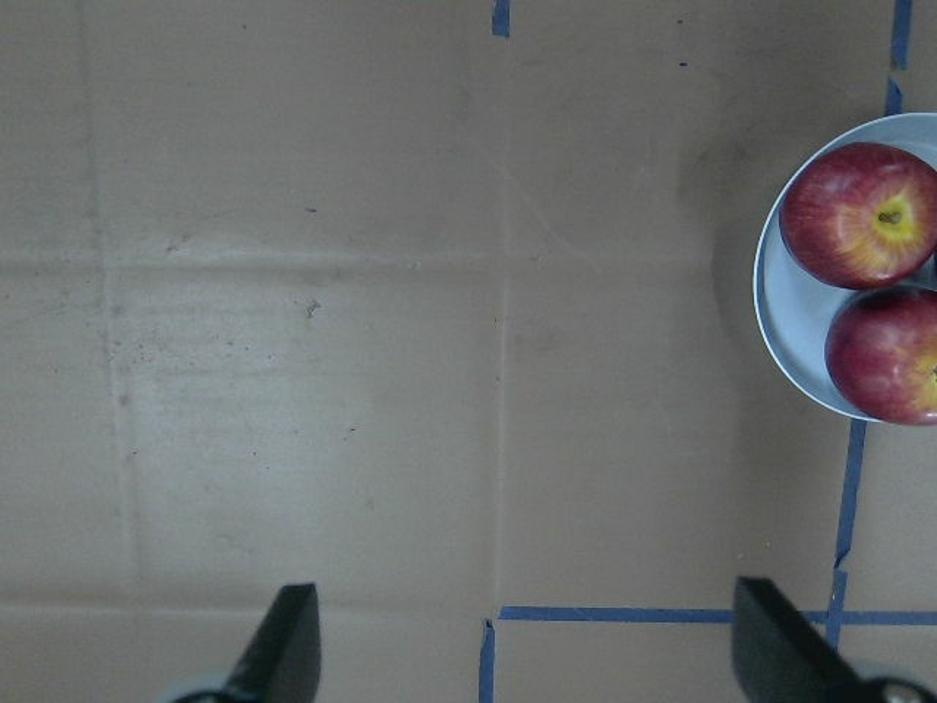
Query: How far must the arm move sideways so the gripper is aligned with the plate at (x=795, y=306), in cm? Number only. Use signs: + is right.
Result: 18.0
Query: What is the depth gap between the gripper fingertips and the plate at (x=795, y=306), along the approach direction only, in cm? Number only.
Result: 25.7
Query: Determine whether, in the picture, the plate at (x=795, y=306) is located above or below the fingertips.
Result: above
